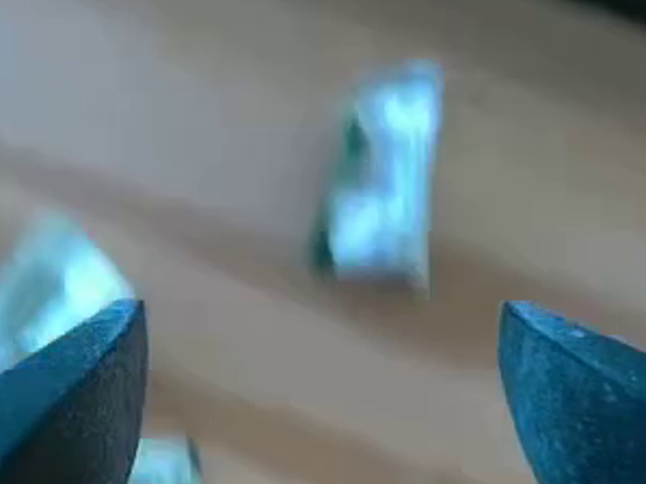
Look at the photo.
**Question:** Distance of the spot at (344, 284) from the lens?
**Answer:** ~18.2 cm

**Question:** Give me the range from the camera to the spot at (52, 152).
**Answer:** ~17.9 cm

**Question:** what is distance of the spot at (286, 122) to the camera
**Answer:** ~18.0 cm

**Question:** Could you estimate how far the spot at (318, 452) is from the camera?
**Answer:** ~18.4 cm

